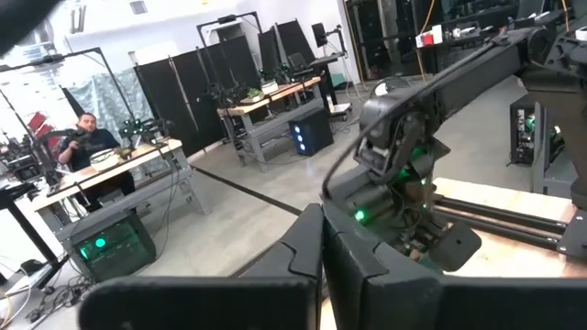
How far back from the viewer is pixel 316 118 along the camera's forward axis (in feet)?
12.237

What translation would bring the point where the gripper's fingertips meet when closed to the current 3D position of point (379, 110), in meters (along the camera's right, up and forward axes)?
(0.085, 0.084, 0.227)

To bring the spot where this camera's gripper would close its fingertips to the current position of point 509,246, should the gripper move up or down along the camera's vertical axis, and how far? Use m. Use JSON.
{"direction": "down", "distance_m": 0.146}

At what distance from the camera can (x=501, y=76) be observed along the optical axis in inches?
13.46

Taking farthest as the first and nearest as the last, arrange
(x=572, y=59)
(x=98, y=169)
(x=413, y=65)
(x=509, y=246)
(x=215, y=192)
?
(x=413, y=65)
(x=215, y=192)
(x=98, y=169)
(x=509, y=246)
(x=572, y=59)

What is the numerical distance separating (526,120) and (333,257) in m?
2.617

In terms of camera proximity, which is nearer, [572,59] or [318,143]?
[572,59]

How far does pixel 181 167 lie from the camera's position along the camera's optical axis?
9.583 ft

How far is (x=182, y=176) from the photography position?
2913 mm

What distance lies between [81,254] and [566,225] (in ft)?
9.040

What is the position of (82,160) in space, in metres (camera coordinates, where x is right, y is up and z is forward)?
(-1.840, 0.061, 2.534)

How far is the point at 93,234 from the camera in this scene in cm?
224.6

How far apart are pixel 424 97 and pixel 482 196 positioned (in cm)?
60.5

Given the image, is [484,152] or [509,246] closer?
[509,246]

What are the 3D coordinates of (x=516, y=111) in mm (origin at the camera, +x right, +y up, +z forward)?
(1607, 411, 2130)

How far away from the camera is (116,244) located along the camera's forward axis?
2.369 m

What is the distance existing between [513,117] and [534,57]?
2.281 meters

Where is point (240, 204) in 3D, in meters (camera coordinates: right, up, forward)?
(-0.573, -0.387, 3.117)

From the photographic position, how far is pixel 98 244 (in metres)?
2.285

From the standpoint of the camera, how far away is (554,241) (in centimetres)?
57.5

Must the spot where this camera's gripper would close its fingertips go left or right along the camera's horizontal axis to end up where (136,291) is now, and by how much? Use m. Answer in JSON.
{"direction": "left", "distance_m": 0.029}

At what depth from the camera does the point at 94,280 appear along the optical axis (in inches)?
92.95

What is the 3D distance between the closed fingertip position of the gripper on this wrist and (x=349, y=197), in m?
0.252

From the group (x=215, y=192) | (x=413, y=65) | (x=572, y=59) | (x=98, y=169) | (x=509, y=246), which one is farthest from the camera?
(x=413, y=65)

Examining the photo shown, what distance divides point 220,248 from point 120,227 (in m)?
0.815

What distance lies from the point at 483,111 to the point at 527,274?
11.489ft

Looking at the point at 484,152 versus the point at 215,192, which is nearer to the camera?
the point at 484,152
